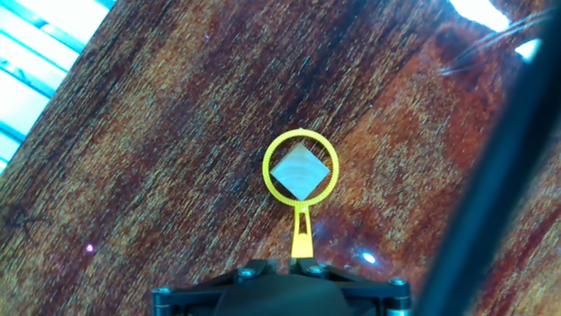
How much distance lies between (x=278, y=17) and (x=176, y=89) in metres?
0.097

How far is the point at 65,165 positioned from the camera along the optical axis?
29.7cm

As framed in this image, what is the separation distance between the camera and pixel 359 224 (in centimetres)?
31.7

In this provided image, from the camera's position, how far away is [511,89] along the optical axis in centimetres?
32.7

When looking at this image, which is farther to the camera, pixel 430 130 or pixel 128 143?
pixel 430 130

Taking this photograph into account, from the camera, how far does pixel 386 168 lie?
0.318 meters

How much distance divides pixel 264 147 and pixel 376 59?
0.374ft

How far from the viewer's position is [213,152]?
12.06 inches

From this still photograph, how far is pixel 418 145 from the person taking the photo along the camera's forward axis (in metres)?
0.321

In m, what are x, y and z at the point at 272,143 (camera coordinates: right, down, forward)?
(-0.009, -0.015, 0.304)

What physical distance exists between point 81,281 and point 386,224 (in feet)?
0.782

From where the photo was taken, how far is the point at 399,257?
319 mm

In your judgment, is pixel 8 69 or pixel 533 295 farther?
pixel 533 295

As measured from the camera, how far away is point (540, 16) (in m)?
0.329

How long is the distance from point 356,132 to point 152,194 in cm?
16.6

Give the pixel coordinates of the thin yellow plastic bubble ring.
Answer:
(300, 174)

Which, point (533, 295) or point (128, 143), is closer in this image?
point (128, 143)

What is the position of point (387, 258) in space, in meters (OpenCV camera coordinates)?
(0.083, 0.076, 0.318)
